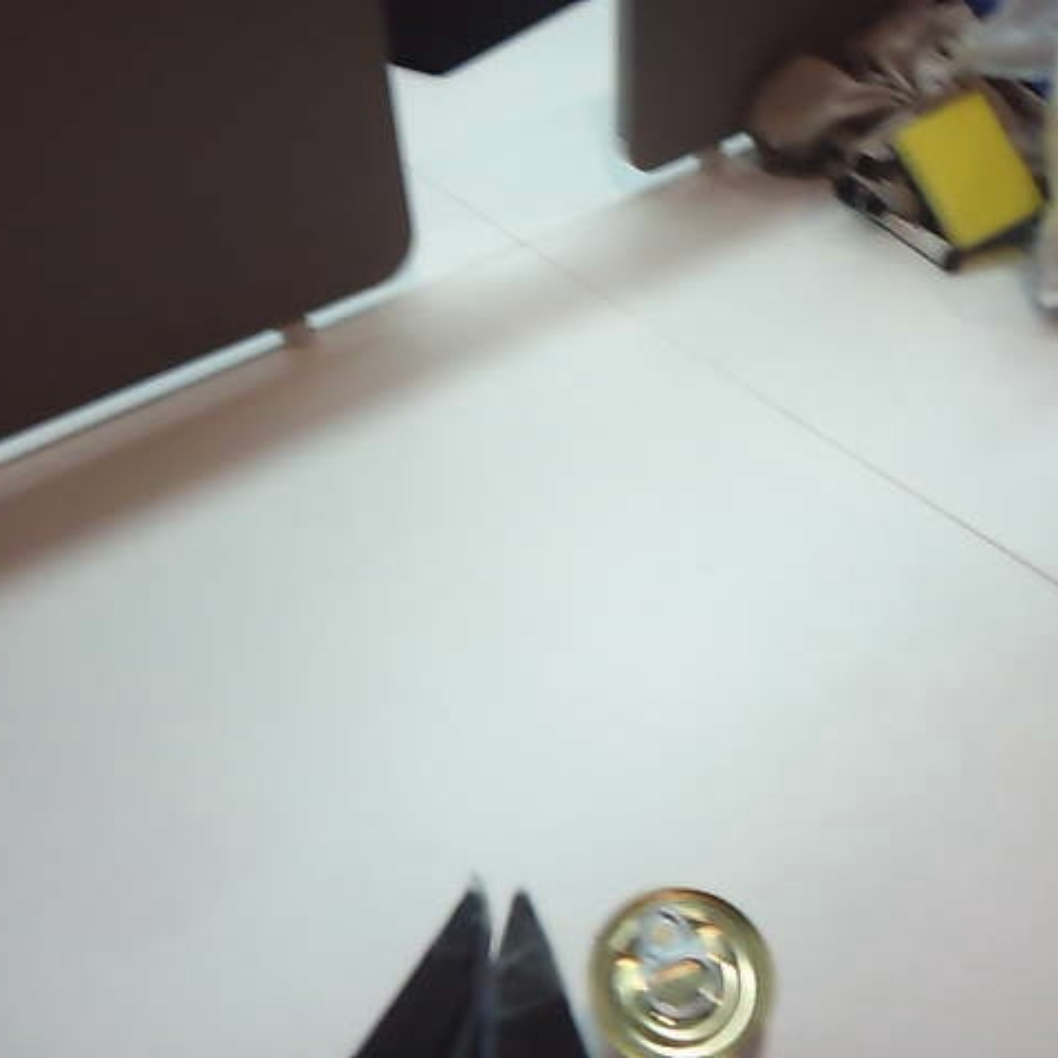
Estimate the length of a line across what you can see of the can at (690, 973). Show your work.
Real size ≈ 5.2 cm
Edges: (589, 973), (772, 973)
Apparent size = 772 - 589 = 183 px
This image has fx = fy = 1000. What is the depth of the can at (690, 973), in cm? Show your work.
Distance = focal length · real size / apparent size = 1000 · 5.2 / 183 = 28.4 cm
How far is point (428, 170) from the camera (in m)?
0.91
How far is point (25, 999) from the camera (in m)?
0.40
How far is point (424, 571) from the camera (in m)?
0.55
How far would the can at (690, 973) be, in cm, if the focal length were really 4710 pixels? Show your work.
Distance = focal length · real size / apparent size = 4710 · 5.2 / 183 = 133.8 cm
